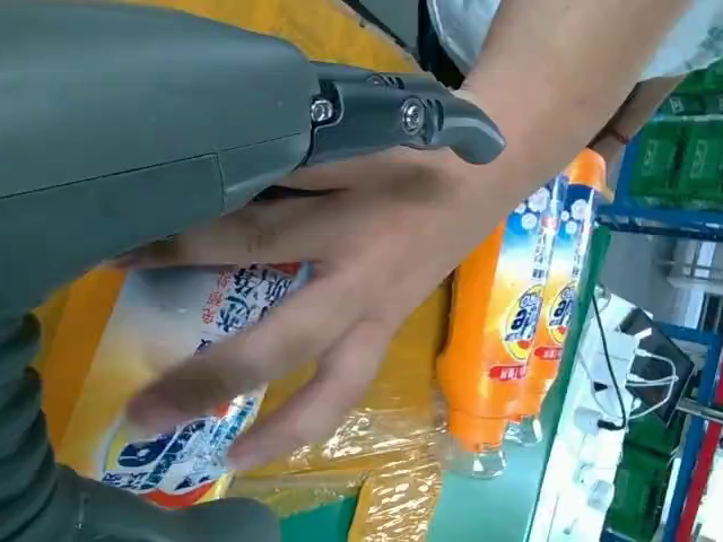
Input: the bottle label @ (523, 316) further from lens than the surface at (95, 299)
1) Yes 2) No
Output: 1) Yes
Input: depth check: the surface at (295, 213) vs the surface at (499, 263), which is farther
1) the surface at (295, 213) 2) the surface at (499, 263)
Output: 2) the surface at (499, 263)
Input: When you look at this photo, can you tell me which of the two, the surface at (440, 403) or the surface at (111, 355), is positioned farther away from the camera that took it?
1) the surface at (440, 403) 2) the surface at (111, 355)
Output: 1) the surface at (440, 403)
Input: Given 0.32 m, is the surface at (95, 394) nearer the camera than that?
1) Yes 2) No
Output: 1) Yes
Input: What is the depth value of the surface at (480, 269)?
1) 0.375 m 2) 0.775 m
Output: 1) 0.375 m
